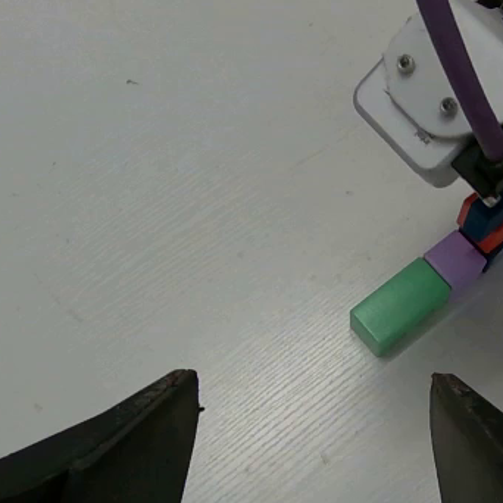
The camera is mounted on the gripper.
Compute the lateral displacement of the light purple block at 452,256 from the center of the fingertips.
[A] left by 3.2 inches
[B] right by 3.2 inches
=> B
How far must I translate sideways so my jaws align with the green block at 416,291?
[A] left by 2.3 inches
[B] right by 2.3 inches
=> B
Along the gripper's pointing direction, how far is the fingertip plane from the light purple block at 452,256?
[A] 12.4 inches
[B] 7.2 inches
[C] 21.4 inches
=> B
